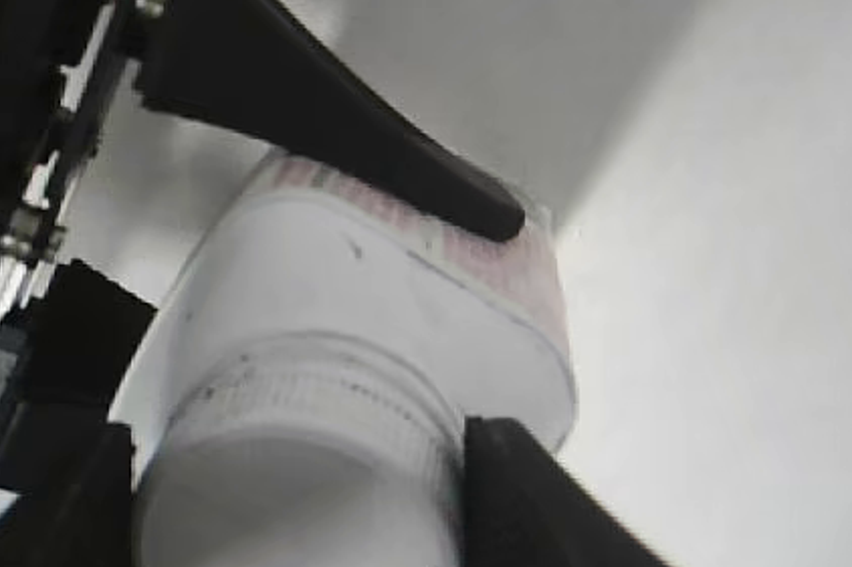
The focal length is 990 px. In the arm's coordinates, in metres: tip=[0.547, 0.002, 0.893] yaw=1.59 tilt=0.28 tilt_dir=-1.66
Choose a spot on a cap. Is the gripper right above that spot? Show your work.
Cap: at (295, 547)
Spot straight below the gripper: (302, 493)
Gap right in the picture ≈ 0.003 m
Gap up in the picture ≈ 0.003 m
Picture right, in the arm's axes = (cos(yaw), sin(yaw)) = (cos(1.59), sin(1.59)) = (-0.019, 1.000)
Picture up, in the arm's axes = (-sin(yaw), cos(yaw)) = (-1.000, -0.019)
Move = gap right × picture right + gap up × picture up = 0.003 × (-0.019, 1.000) + 0.003 × (-1.000, -0.019) = (-0.003, 0.003) m
New position = tip + move = (0.547, 0.002) + (-0.003, 0.003) = (0.544, 0.005) m
Length of the move = √((-0.003)² + 0.003²) = 0.004 m
Lined up (within 0.02 m)? 0.004 < 0.02, so yes
